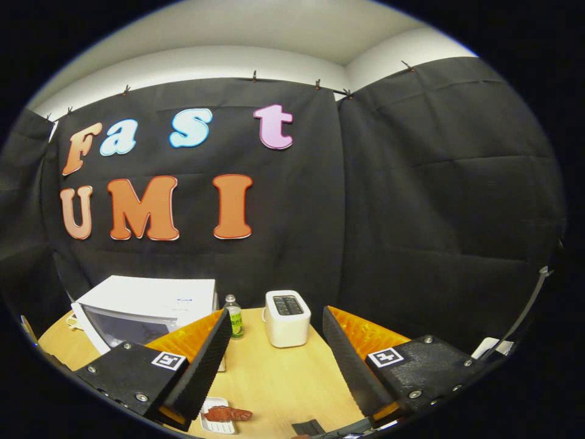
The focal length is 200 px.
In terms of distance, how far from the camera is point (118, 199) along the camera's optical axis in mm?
607

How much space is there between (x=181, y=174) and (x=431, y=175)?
102.8 cm

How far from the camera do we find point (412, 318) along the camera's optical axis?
62.7 cm

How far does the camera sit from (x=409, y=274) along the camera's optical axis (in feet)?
2.260

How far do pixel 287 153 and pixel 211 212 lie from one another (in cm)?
47.4

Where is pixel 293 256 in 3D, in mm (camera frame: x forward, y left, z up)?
(932, -6, -204)

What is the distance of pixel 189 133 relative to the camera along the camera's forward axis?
0.708m

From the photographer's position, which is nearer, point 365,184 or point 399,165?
point 399,165

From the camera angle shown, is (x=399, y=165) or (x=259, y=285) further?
(x=259, y=285)

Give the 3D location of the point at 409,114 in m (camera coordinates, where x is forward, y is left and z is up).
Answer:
(0.638, -0.541, 0.531)

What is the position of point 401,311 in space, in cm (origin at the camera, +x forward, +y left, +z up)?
(68.3, -50.3, -45.8)

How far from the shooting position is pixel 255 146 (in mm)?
832

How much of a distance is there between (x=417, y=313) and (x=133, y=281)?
1.127 metres

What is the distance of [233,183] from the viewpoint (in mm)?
800

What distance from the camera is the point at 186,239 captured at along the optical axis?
749 mm

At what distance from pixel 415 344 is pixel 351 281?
1005 millimetres

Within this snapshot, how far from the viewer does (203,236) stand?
77.7 centimetres

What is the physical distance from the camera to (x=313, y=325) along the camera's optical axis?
3.272ft

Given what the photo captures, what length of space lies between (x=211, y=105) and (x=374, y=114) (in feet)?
2.701

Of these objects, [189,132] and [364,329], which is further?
[189,132]

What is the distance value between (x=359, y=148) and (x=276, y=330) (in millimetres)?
1024
